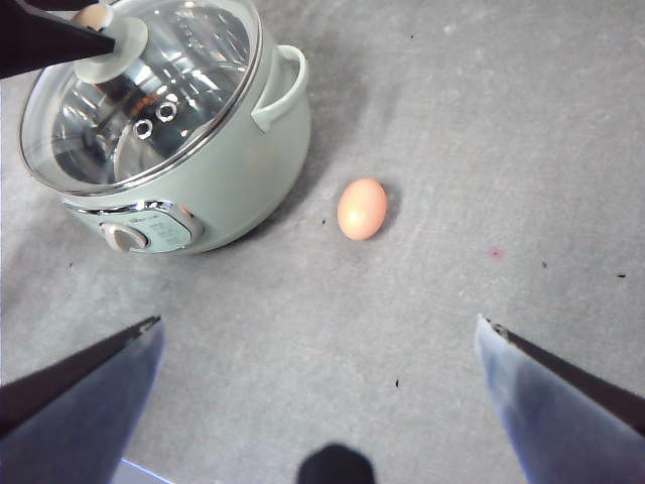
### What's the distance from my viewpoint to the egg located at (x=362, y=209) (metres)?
Close to 0.388m.

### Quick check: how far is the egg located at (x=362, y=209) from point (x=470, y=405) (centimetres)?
They're about 17.4cm apart.

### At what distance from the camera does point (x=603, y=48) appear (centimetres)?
The depth is 41.9cm.

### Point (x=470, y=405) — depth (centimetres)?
I'd estimate 33.0cm.

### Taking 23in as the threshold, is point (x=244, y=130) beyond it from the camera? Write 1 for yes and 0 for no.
0

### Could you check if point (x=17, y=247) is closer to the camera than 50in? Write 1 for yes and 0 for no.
1

